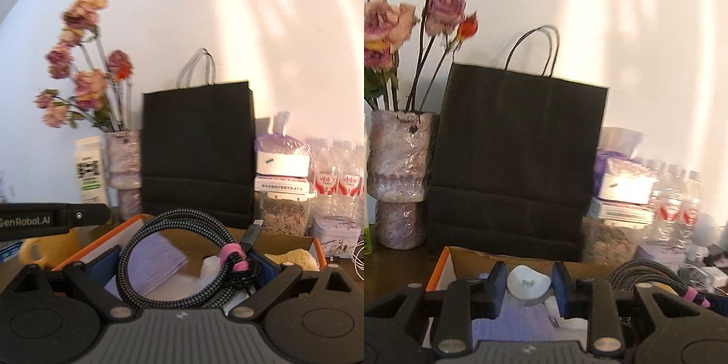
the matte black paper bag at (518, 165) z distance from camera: 41.1 centimetres.
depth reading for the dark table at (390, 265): 36.2 centimetres.
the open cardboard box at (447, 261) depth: 30.6 centimetres.
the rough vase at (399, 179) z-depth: 37.6 centimetres.
